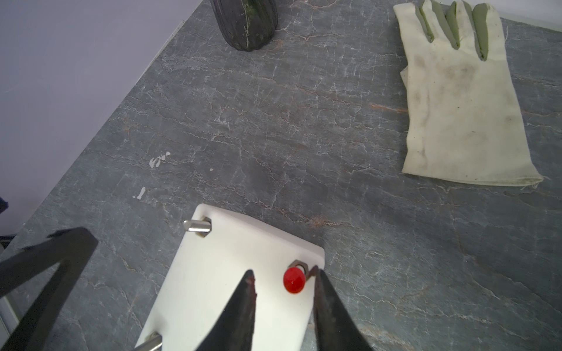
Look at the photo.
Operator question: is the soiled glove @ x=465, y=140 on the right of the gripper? yes
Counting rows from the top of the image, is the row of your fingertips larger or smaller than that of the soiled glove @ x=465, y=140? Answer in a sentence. The row number is larger for the fingertips.
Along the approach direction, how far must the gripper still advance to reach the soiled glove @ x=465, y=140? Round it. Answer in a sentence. Counting only the direction the gripper points, the soiled glove @ x=465, y=140 is ahead of the jaw tips by 16cm.
